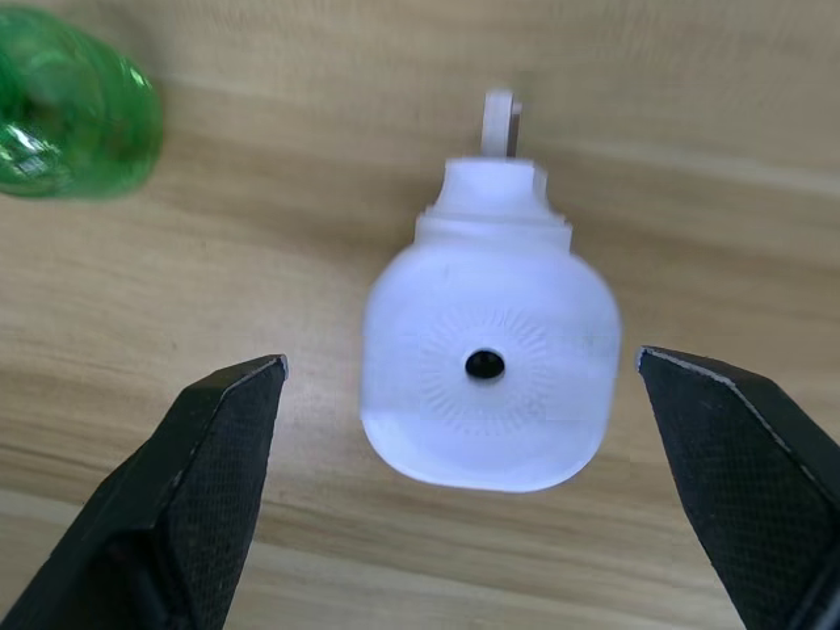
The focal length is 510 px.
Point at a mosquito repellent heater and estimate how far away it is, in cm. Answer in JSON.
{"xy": [487, 379], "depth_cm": 10.1}
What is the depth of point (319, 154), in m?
0.138
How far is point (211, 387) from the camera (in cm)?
7.6
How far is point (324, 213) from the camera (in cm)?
14.1
